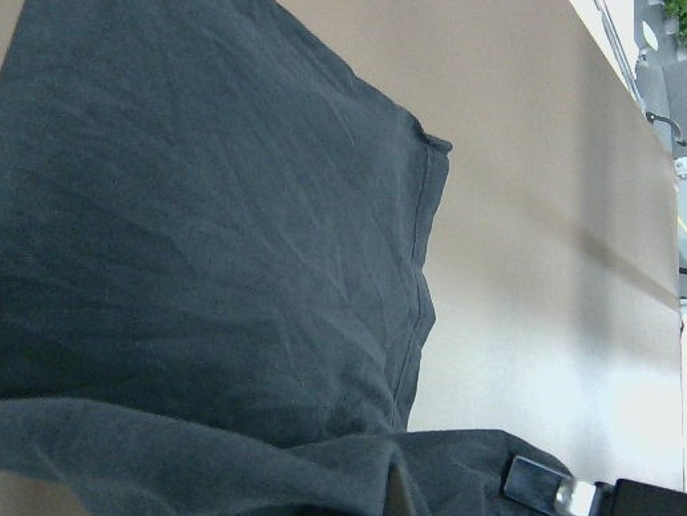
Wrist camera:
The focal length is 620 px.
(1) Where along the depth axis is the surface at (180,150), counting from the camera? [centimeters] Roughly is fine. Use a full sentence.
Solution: In this image, the depth of the surface at (180,150) is roughly 35 centimeters.
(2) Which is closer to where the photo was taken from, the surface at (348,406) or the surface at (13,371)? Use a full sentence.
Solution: Between the surface at (13,371) and the surface at (348,406), the nearer to the camera turns out to be the surface at (13,371).
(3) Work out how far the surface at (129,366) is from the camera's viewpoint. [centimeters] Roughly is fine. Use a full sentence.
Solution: Along the camera's viewing axis, the surface at (129,366) is 31 centimeters out.
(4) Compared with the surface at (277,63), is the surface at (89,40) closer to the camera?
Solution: yes
